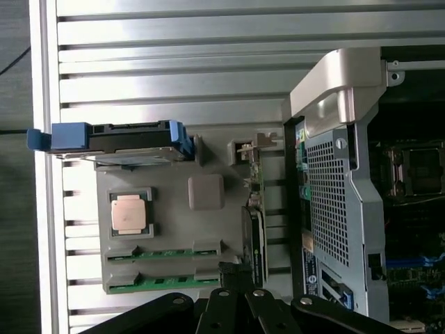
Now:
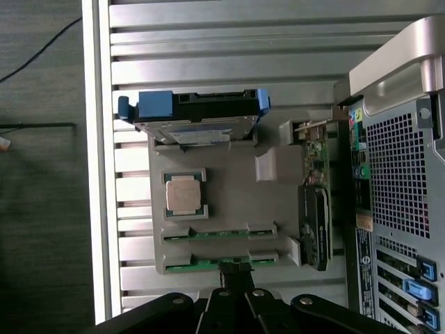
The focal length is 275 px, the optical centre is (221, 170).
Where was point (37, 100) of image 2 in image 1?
[17, 106]
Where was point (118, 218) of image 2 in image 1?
[66, 237]
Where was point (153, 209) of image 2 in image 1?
[100, 228]
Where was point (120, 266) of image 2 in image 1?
[68, 285]
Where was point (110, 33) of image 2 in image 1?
[59, 50]
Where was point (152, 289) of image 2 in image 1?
[100, 308]
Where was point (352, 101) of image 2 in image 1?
[297, 121]
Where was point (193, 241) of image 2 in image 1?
[139, 260]
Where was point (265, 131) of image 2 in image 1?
[213, 150]
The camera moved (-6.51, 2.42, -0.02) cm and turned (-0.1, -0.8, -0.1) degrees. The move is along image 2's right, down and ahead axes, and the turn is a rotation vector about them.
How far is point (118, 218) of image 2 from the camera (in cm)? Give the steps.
Same point in image 1: (66, 237)
Lens distortion: small
Without the rotation = (66, 237) rotated by (0.1, 0.8, 0.1) degrees = (71, 236)
Parallax in x = 71 - 118 = -47 px
Pixels from centre = 71 - 221 = -150 px
Depth = (focal length * move right - pixels from centre * move ahead) / parallax = (275 * (-6.51) - (-150) * (-0.02)) / (-47) = (-1790.25 - 3) / (-47) = -1793.25 / (-47) = 38.2 cm
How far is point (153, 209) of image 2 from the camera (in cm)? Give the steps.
Same point in image 1: (100, 228)
Lens distortion: small
Without the rotation = (100, 228) rotated by (0.1, 0.8, 0.1) degrees = (104, 227)
Parallax in x = 104 - 153 = -49 px
Pixels from centre = 104 - 221 = -117 px
Depth = (focal length * move right - pixels from centre * move ahead) / parallax = (275 * (-6.51) - (-117) * (-0.02)) / (-49) = (-1790.25 - 2.34) / (-49) = -1792.59 / (-49) = 36.6 cm
